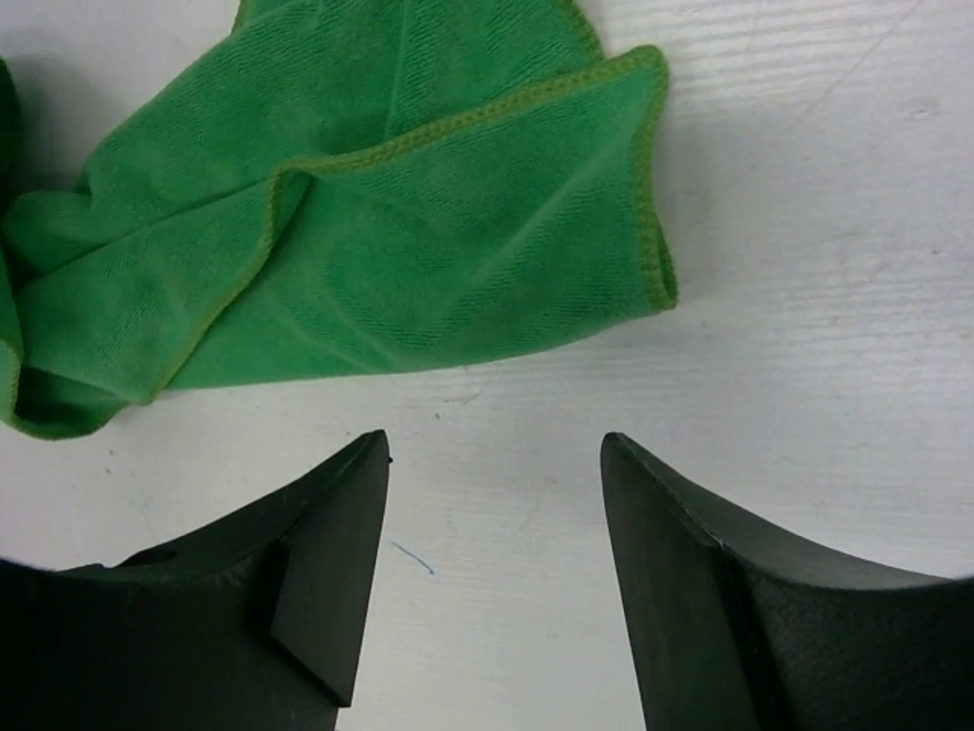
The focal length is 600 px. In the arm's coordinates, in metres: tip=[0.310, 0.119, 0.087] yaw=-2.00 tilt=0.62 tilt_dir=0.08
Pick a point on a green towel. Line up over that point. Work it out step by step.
Green towel: at (376, 186)
Where the gripper would land: (564, 357)
Offset right in the picture: about -0.052 m
Offset up in the picture: about 0.060 m
Picture right, in the arm's axes = (cos(yaw), sin(yaw)) = (cos(-2.00), sin(-2.00)) = (-0.416, -0.909)
Picture up, in the arm's axes = (-sin(yaw), cos(yaw)) = (0.909, -0.416)
Move = offset right * picture right + offset up * picture up = -0.052 * (-0.416, -0.909) + 0.060 * (0.909, -0.416) = (0.076, 0.022) m
New position = tip + move = (0.310, 0.119) + (0.076, 0.022) = (0.386, 0.141) m
Length of the move = sqrt(0.076^2 + 0.022^2) = 0.079 m
Already lined up (within 0.02 m)? 0.079 >= 0.02, so no
